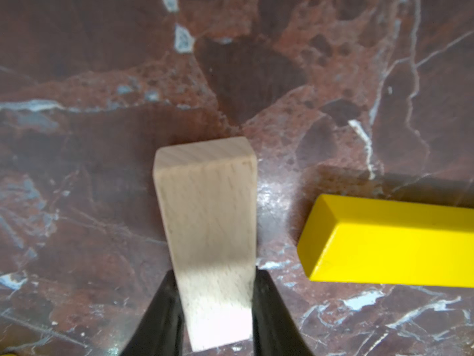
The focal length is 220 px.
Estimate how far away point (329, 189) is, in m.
0.086
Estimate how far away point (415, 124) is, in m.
0.076
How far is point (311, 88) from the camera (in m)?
0.069
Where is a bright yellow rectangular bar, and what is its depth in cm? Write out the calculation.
Pixel: (412, 244)
Endpoints: (416, 285), (419, 203)
Size in the image = sqrt((419 - 416)^2 + (285 - 203)^2) = 82 px
True size ≈ 3.3 cm
Distance from the camera = focal length * true size / size in the image = 220 * 3.3 / 82 = 8.9 cm
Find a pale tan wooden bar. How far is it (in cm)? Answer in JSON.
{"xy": [206, 205], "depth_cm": 6.6}
